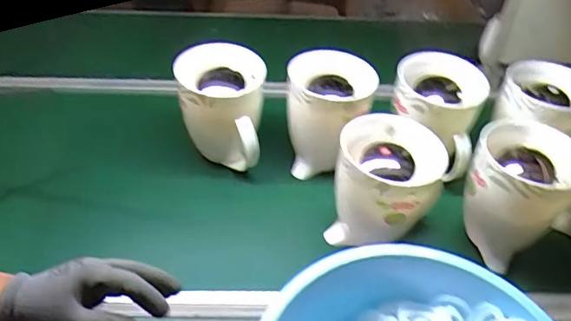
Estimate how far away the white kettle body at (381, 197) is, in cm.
75.9
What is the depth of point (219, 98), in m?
0.808
